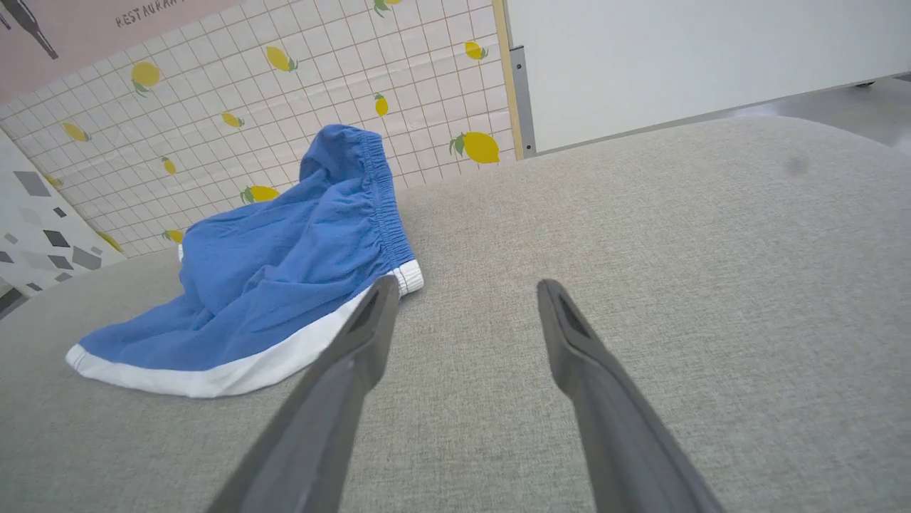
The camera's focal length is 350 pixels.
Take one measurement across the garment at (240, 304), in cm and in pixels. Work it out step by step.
True size ≈ 22.6 cm
Opposite edges: (130, 387), (393, 191)
Size in the image = √((393 − 130)² + (387 − 191)²) = 328 px
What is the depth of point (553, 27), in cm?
87.0
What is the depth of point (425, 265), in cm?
26.2
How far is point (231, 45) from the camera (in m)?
0.732
